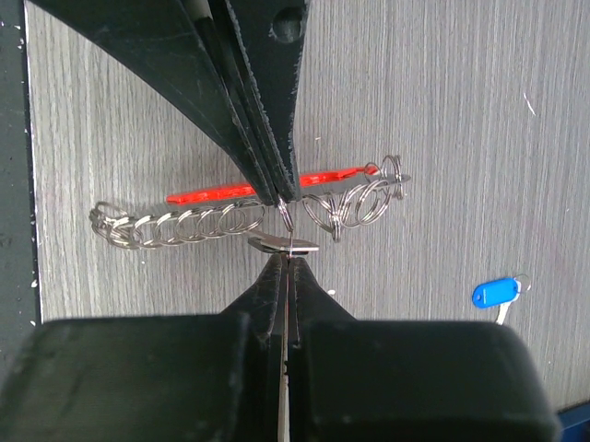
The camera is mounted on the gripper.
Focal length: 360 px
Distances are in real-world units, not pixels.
What is the direct line distance between the spot at pixel x=157, y=192 and the spot at pixel x=571, y=400?

about 454 millimeters

What's the distance from my viewpoint to the spot at pixel x=571, y=400?

about 376 millimeters

Please tell me the depth of the spot at pixel x=462, y=224 as seen from the camera.

about 304 millimeters

Tell me the distance between the spot at pixel x=135, y=299 and the spot at pixel x=462, y=224.

about 259 millimeters

What distance is the spot at pixel x=291, y=321 from the camera at?

about 81 millimeters

What's the distance to the spot at pixel x=135, y=299 from the camera position?

about 229 millimeters

The spot at pixel x=303, y=296 is how far from the spot at pixel x=535, y=197?

about 320 millimeters

So how far away from us is the spot at pixel x=535, y=197 in this picture?

about 328 millimeters

